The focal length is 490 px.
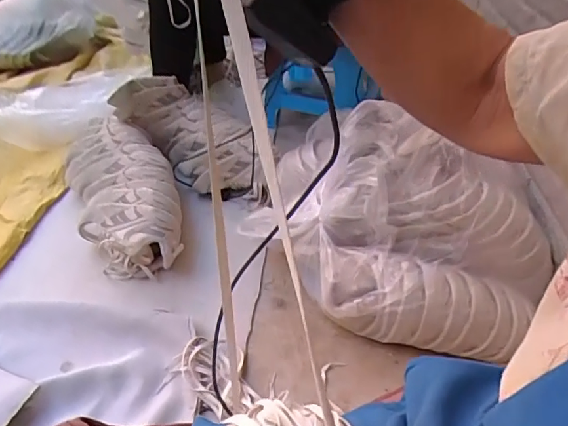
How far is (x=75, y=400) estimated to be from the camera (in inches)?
30.45

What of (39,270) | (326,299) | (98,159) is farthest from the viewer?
(98,159)

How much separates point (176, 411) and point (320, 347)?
0.897 ft

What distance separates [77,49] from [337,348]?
5.717ft

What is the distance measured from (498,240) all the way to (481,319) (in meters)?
0.139

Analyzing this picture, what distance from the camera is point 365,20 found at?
31.9cm

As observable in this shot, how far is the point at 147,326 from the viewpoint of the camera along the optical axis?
891 mm

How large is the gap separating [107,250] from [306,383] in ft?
1.589

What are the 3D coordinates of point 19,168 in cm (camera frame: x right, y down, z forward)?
(-73.5, -12.5, 136.9)

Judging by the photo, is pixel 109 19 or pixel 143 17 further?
pixel 109 19

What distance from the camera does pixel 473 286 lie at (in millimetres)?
801

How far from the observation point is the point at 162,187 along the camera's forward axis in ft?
3.360

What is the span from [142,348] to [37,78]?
1.292 m

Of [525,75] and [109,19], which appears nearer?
[525,75]

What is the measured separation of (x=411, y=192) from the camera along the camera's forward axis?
86.6cm

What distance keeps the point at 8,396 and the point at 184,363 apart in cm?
26.4

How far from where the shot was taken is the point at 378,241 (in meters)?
0.865

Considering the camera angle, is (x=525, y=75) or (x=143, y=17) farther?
(x=143, y=17)

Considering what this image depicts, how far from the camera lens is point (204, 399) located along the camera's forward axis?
2.541 ft

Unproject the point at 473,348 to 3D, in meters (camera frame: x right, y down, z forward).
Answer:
(0.311, 0.223, 0.810)

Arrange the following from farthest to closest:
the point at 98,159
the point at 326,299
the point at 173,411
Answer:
1. the point at 98,159
2. the point at 326,299
3. the point at 173,411

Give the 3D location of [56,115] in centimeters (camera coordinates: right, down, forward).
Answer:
(-62.6, -26.8, 135.5)

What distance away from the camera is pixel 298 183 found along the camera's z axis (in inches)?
41.93
